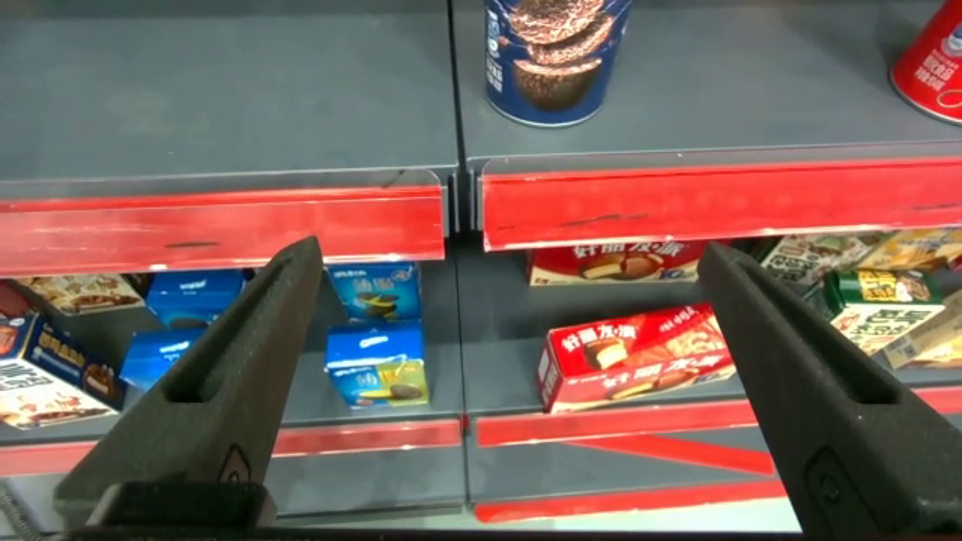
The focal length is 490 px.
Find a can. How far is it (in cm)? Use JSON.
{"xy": [552, 36], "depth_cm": 21.1}
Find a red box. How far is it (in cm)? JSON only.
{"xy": [620, 359], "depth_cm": 48.1}
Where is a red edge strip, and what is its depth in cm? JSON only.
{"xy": [393, 436], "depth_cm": 53.8}
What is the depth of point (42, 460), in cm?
52.6
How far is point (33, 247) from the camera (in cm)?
24.1
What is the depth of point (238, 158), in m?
0.25
